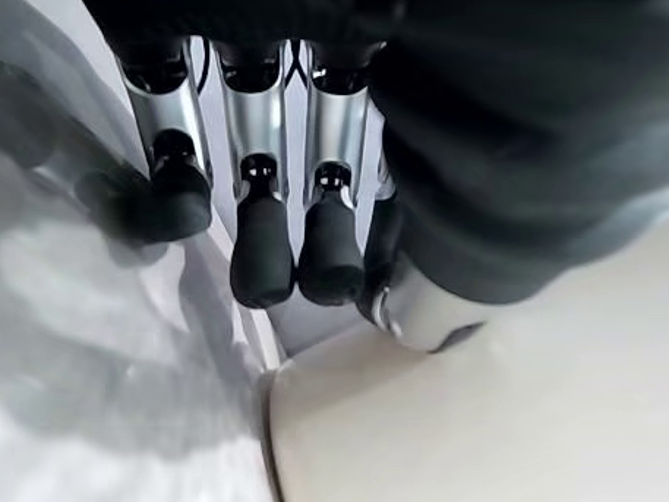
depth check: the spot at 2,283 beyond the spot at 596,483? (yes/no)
No
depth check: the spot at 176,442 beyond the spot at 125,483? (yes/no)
Yes
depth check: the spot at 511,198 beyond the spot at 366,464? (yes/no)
No
